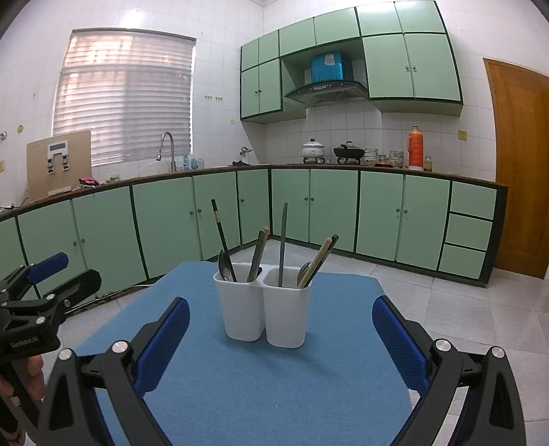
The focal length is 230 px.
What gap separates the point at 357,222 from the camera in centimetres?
180.1

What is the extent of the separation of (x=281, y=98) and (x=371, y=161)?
1.159 metres

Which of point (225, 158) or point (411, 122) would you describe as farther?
point (225, 158)

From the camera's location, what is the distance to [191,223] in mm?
1684

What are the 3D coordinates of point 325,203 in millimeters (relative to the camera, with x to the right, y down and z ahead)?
(449, -172, 1963)

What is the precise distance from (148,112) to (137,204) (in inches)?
39.85

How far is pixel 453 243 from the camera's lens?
1.276m

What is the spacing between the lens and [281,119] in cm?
257.9

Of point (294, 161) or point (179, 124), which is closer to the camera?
point (179, 124)

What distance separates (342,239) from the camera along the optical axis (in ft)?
6.331

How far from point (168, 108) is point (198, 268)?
1.935 m

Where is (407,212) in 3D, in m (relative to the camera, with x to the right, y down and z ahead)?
(0.991, -0.089, 1.489)

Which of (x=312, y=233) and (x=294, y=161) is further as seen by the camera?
(x=294, y=161)

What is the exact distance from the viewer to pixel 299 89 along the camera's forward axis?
6.355ft

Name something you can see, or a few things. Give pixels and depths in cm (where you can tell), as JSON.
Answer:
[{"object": "blue mat", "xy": [273, 388], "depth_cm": 25.9}, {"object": "white two-compartment utensil holder", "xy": [266, 309], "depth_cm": 33.0}, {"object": "dark chopstick", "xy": [223, 239]}]

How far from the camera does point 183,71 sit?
1874 mm

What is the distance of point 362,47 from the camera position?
1.575 metres

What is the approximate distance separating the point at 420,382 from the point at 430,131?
7.527 feet
